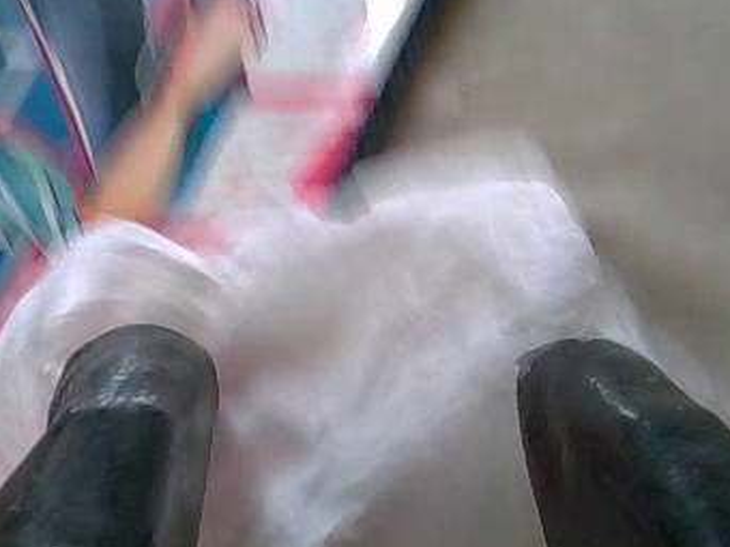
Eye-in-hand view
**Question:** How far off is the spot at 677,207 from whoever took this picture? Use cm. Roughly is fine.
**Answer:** That's 18cm.

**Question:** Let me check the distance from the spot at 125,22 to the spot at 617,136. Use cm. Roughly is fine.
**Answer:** ~10cm

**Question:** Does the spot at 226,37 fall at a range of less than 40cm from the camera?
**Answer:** Yes.

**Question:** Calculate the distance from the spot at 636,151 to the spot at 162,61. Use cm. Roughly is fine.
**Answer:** The distance is about 10cm.

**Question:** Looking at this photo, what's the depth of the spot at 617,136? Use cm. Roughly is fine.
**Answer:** The camera is 18cm from the spot at 617,136.

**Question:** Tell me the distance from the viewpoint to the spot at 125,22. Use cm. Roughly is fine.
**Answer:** Somewhere near 18cm.

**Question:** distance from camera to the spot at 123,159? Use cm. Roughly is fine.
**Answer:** Roughly 17cm from the viewpoint.

